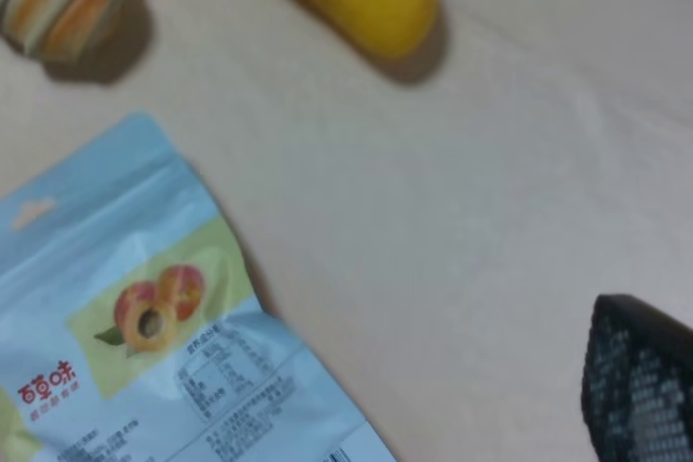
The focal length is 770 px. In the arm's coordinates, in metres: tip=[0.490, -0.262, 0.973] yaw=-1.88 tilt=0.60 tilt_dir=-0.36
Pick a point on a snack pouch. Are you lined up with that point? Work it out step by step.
Snack pouch: at (168, 334)
Where the gripper would land, going straight down: (275, 335)
Offset right in the image ≈ -0.044 m
Offset up in the image ≈ 0.001 m
Image right, in the arm's axes = (cos(yaw), sin(yaw)) = (cos(-1.88), sin(-1.88)) = (-0.304, -0.953)
Image up, in the arm's axes = (-sin(yaw), cos(yaw)) = (0.953, -0.304)
Move = offset right * image right + offset up * image up = -0.044 * (-0.304, -0.953) + 0.001 * (0.953, -0.304) = (0.014, 0.042) m
Target = tip + move = (0.490, -0.262) + (0.014, 0.042) = (0.504, -0.220) m
Length of the move = sqrt(0.014^2 + 0.042^2) = 0.044 m
Lined up (within 0.02 m)? 0.044 >= 0.02, so no
